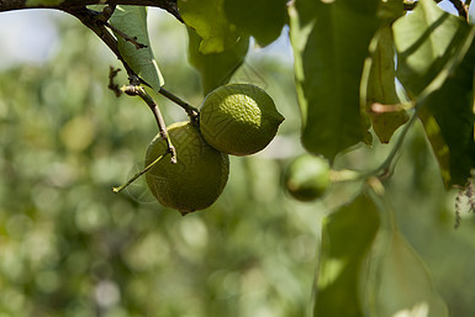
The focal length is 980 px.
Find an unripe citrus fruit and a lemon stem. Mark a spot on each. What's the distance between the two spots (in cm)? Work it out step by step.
Unripe citrus fruit: pixel (186, 170), depth ≈ 61.5 cm
Lemon stem: pixel (140, 173), depth ≈ 60.2 cm
Offset across the image ≈ 2.9 cm
Depth offset = 61.5 - 60.2 = 1.3 cm
Distance = √(offset across the image² + depth offset²) = √(2.9² + 1.3²) = 3.2 cm
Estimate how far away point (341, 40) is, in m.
0.467
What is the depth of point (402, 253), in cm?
49.6
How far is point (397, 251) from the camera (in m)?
0.497
